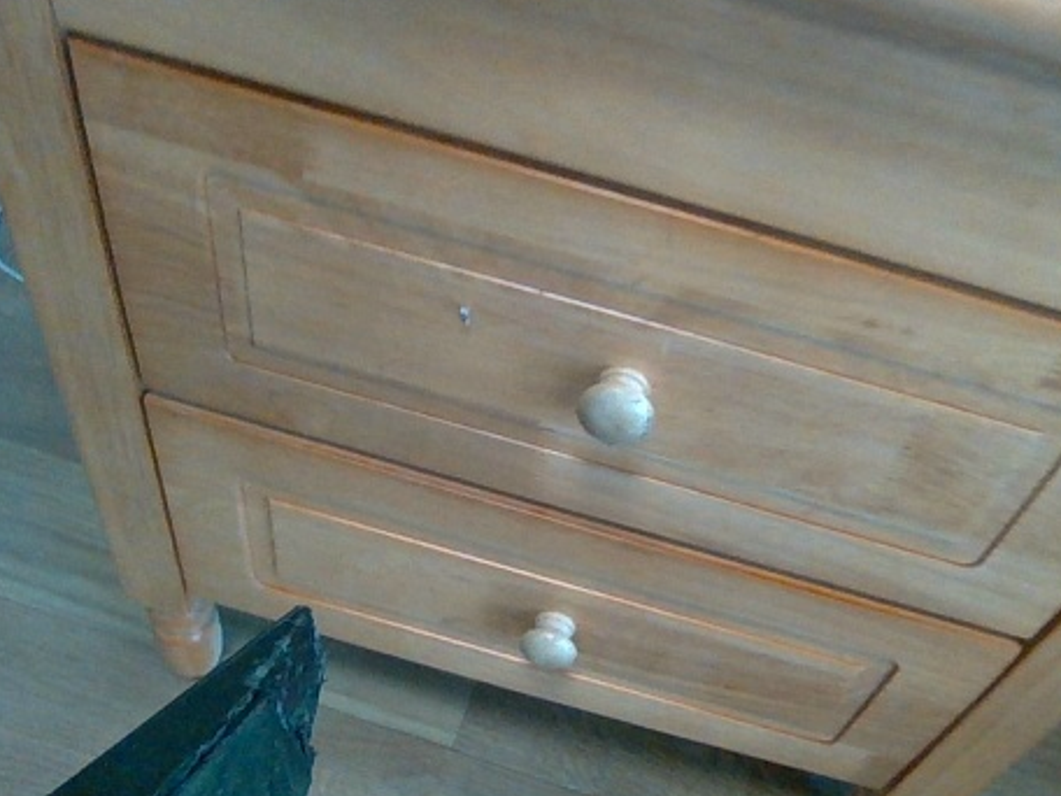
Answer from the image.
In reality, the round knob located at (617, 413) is 2.4 cm wide.
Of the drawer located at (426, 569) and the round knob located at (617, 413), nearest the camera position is the round knob.
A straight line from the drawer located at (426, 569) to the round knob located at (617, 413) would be 15.7 cm long.
